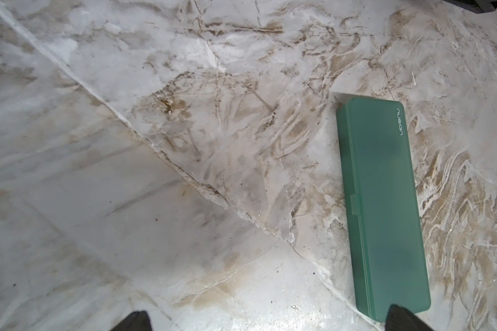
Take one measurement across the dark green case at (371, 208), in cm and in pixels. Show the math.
Actual size ≈ 7.2 cm
Edge pixels: (346, 211), (416, 204)
Apparent size = √((416 - 346)² + (211 - 204)²) = 70 px
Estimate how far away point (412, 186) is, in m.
0.244
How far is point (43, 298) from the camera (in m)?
0.157
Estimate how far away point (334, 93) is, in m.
0.259
